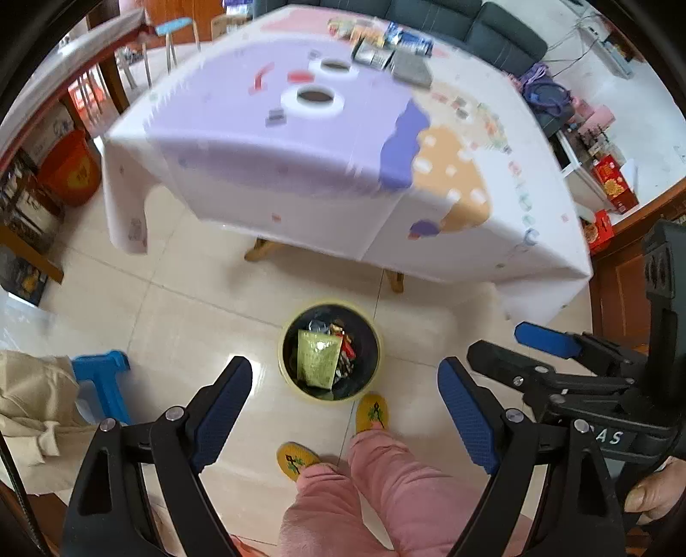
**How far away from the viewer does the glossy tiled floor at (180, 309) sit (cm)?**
75.2 cm.

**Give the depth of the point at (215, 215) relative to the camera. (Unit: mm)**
320 mm.

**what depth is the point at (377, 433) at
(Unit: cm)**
66.5 cm.

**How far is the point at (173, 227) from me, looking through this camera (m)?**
0.822 m.

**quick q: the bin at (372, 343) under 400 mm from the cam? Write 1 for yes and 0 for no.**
0

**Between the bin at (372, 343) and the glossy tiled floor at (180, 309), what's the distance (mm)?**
620 mm.

